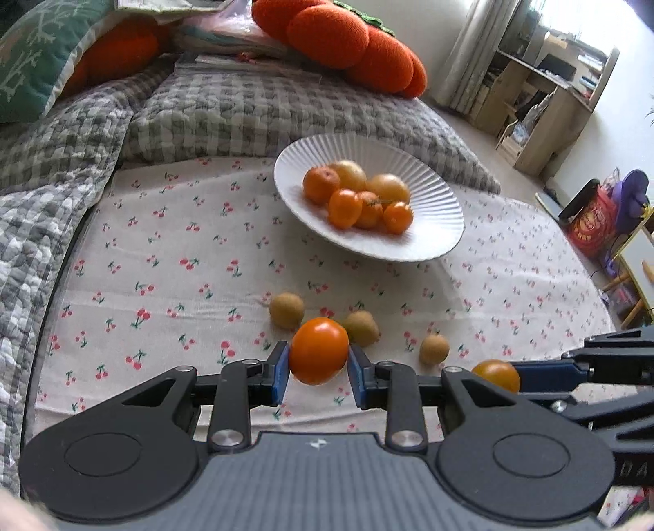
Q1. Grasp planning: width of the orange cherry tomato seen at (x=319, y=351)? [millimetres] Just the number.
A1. 28

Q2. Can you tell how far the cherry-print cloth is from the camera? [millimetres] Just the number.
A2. 255

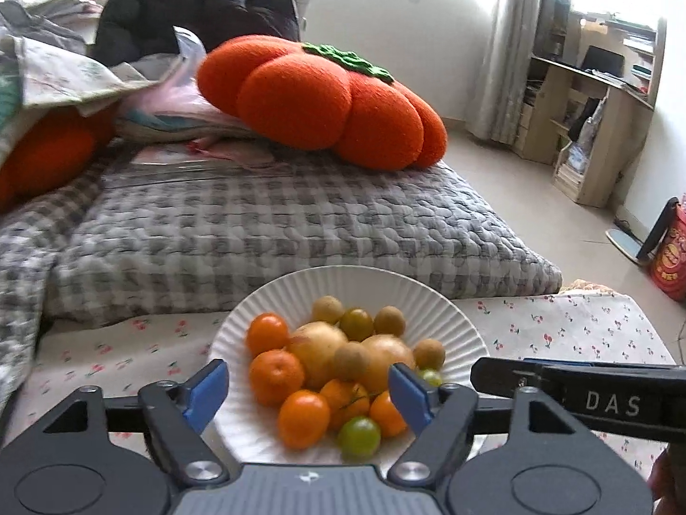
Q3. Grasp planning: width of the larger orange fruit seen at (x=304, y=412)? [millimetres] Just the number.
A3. 32

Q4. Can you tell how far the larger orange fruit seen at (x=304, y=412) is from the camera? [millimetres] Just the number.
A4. 209

